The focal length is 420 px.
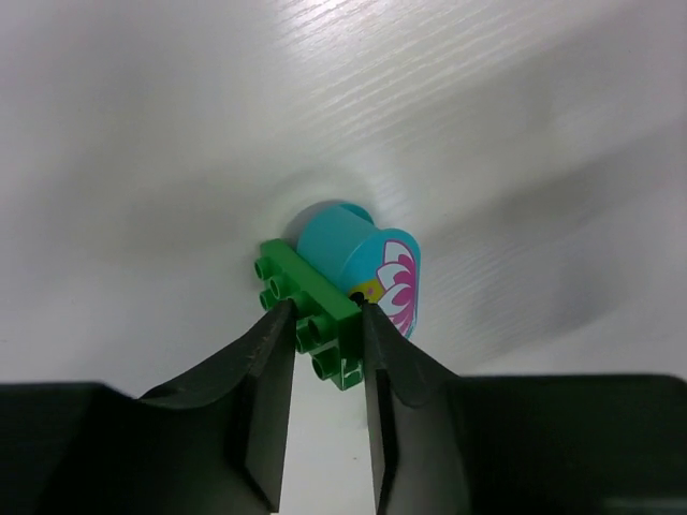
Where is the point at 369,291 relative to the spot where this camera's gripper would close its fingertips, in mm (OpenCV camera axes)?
(15, -7, 3)

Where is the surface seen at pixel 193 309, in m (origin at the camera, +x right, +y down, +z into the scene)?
(-0.068, 0.023, 0.187)

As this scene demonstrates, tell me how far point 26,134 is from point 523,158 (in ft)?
0.630

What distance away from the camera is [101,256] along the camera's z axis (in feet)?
0.546

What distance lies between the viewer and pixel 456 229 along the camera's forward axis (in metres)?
0.196

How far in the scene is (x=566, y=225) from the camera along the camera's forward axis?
0.687 feet

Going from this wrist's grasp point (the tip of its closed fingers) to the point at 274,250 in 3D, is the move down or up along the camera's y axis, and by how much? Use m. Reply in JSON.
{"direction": "up", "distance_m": 0.022}

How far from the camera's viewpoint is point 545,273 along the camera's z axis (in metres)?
0.222

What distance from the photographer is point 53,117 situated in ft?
0.460

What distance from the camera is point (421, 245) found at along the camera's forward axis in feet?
0.644

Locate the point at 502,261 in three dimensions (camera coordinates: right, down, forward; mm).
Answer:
(78, 2, 211)

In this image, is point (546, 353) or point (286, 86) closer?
point (286, 86)

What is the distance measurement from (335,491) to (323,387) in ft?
0.318

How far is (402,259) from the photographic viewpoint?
156 mm

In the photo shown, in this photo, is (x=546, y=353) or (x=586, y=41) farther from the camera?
(x=546, y=353)

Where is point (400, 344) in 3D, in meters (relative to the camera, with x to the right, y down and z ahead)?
(0.013, 0.021, 0.101)

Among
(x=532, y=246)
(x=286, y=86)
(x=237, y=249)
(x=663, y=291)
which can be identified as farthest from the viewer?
(x=663, y=291)

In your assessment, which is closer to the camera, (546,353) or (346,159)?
(346,159)

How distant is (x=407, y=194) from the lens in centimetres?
18.2

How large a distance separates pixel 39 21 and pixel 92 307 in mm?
106

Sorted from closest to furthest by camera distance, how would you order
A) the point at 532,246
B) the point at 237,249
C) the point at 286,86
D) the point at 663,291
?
the point at 286,86
the point at 237,249
the point at 532,246
the point at 663,291

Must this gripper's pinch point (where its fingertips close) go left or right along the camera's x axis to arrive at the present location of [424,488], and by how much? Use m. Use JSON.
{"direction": "right", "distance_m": 0.016}

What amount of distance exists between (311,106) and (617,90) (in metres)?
0.133

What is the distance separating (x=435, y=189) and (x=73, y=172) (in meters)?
0.141

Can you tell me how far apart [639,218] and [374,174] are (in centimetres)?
14.8

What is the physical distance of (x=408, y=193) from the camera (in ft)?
0.597

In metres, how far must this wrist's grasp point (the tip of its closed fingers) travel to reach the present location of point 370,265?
0.022
